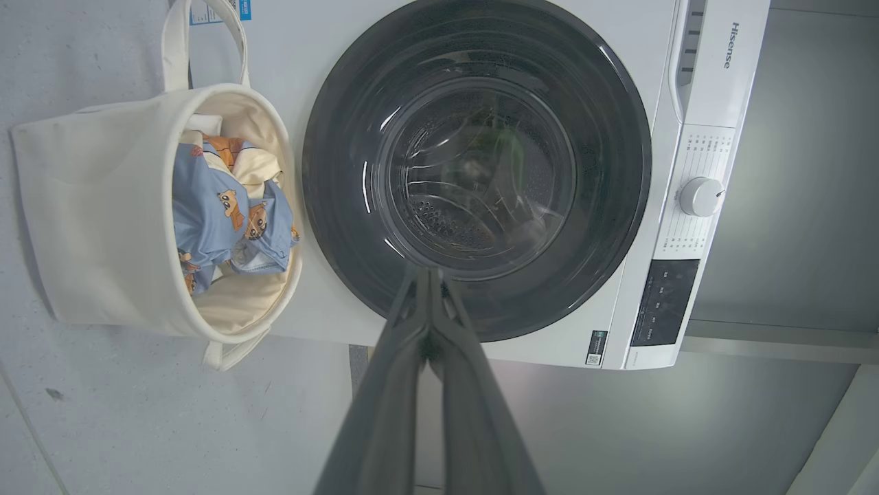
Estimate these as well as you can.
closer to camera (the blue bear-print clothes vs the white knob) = The blue bear-print clothes.
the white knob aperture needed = 2.0 in.
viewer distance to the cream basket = 12.3 in.
